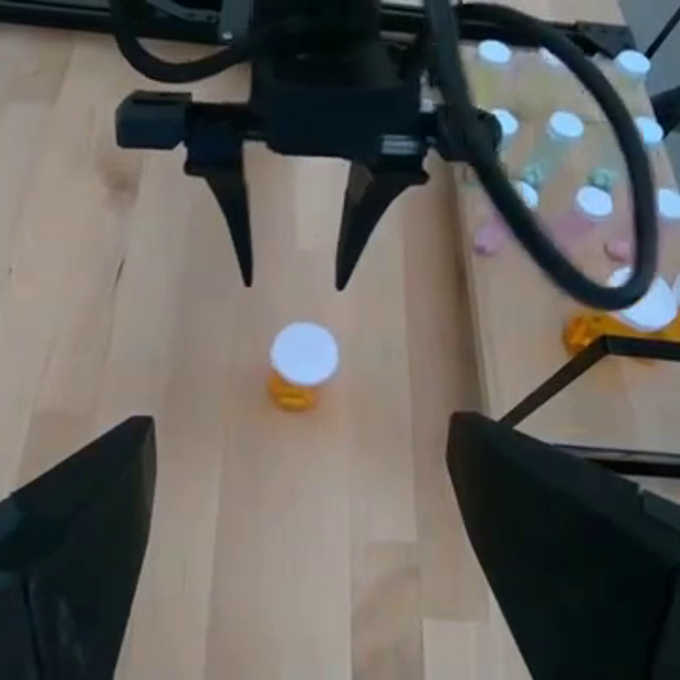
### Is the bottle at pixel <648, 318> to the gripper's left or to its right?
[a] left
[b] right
[b]

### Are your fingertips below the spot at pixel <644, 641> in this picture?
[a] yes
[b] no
[b]

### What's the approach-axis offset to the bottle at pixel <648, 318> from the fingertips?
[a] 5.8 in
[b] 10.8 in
[b]

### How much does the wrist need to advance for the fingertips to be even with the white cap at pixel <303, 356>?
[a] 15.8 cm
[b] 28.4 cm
[b]

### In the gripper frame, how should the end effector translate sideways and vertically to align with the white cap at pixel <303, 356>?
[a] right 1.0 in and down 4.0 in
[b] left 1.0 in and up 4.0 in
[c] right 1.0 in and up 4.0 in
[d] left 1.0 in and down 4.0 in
[a]

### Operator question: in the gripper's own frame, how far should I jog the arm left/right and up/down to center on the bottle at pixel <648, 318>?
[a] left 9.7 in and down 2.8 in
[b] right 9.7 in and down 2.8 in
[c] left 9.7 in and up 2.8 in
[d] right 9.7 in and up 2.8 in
[b]

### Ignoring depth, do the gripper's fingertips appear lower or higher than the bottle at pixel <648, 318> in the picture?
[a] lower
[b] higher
[a]

